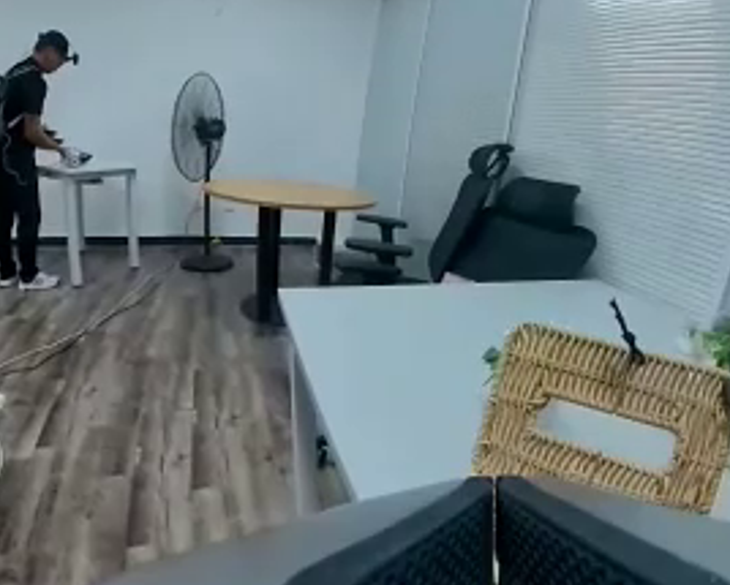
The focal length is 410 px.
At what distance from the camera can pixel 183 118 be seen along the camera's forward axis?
289.4 centimetres

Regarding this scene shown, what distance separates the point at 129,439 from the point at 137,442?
3.9 cm

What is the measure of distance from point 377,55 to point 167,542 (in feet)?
11.917

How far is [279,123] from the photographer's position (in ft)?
11.628

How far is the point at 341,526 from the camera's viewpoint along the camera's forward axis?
88 mm

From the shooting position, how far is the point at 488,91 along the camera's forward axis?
1805 mm

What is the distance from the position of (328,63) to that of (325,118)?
0.491 metres

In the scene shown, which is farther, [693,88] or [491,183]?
[491,183]

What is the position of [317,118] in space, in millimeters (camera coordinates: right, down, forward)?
(-471, -1537, 3602)

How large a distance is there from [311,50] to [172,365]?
9.399ft

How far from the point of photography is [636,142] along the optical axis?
104.6 cm

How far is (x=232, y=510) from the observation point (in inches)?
48.86

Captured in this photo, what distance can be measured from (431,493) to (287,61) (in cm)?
395.0

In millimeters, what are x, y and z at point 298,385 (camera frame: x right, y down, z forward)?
(-154, 208, 952)

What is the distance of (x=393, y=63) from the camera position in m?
2.990

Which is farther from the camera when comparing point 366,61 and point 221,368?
point 366,61

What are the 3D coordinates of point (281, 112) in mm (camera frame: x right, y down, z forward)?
(-771, -1542, 3521)

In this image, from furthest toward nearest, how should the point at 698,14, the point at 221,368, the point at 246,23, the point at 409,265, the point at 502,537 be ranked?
1. the point at 246,23
2. the point at 409,265
3. the point at 221,368
4. the point at 698,14
5. the point at 502,537

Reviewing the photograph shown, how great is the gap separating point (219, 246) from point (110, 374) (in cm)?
205.8

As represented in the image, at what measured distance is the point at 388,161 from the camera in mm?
3046

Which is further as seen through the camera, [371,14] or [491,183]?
[371,14]

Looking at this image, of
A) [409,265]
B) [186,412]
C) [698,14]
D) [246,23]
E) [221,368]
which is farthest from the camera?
[246,23]

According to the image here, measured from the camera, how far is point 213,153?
308.9 centimetres
